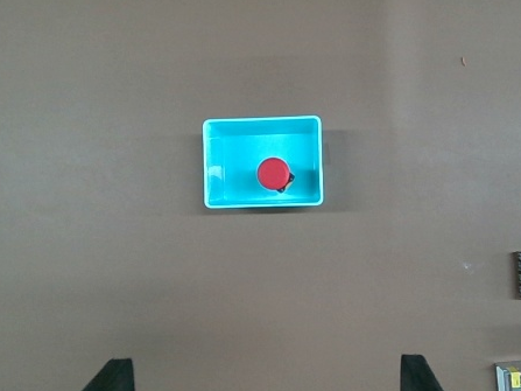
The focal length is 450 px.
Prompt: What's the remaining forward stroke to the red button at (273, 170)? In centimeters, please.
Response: 37.8 centimeters.

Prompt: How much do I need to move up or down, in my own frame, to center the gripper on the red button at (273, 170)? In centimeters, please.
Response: 5.9 centimeters up.

